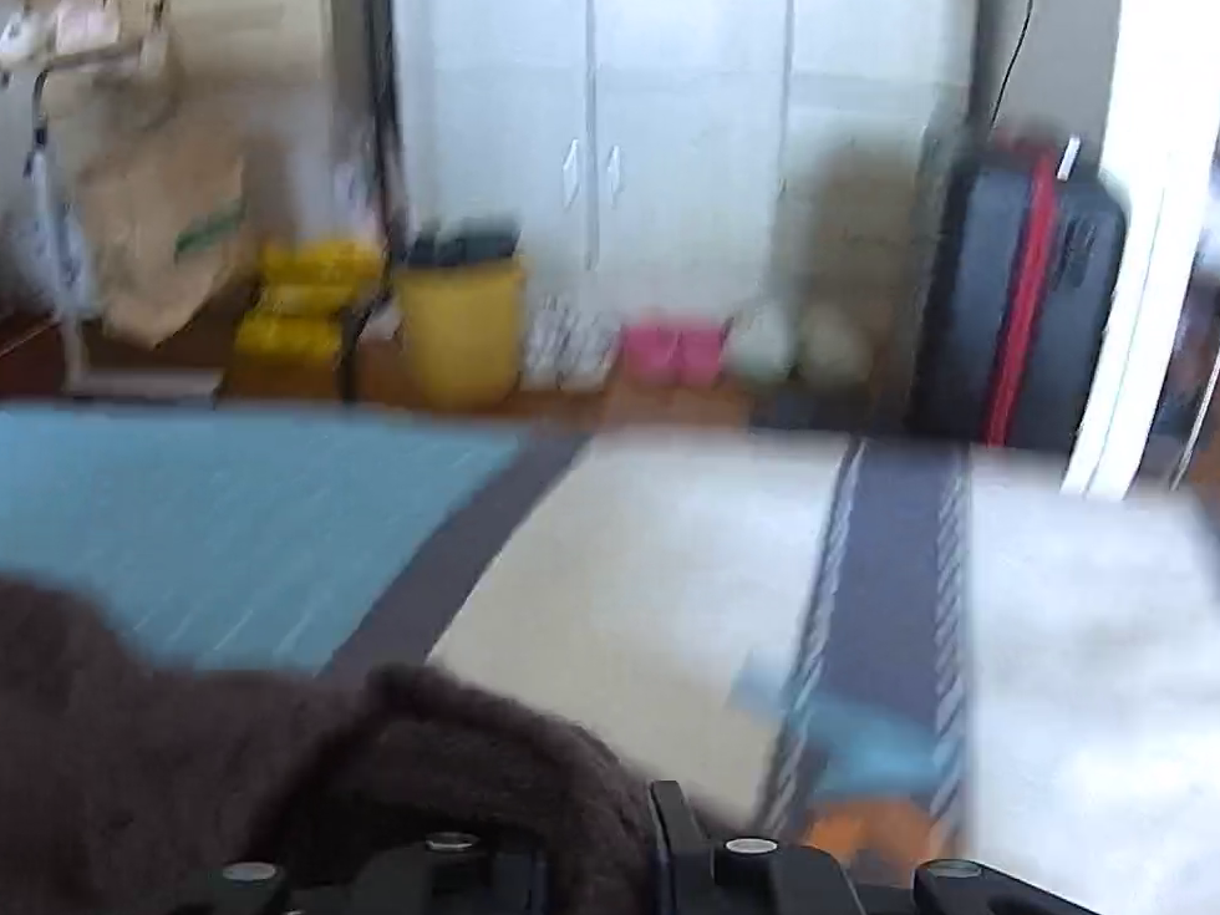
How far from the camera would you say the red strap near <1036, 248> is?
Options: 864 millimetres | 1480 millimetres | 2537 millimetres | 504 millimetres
864 millimetres
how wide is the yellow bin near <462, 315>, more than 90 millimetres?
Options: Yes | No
Yes
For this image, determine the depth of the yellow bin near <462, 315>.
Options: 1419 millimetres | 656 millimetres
1419 millimetres
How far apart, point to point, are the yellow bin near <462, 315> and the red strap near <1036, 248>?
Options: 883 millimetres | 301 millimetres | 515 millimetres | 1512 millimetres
883 millimetres
